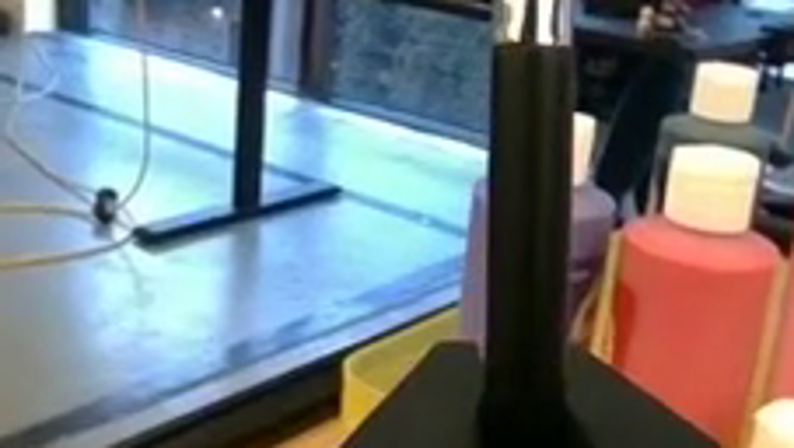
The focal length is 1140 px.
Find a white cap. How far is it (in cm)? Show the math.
Location: (715, 169)
Edges: (670, 182), (756, 196)
Apparent size = √((756 - 670)² + (196 - 182)²) = 87 px
Actual size ≈ 2.6 cm
Distance from the camera = focal length × actual size / apparent size = 1140 × 2.6 / 87 = 34.1 cm
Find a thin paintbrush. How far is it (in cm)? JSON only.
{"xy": [529, 169], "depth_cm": 8.4}
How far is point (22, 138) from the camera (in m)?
3.759
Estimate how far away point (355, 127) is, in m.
4.302
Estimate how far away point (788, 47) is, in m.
2.295
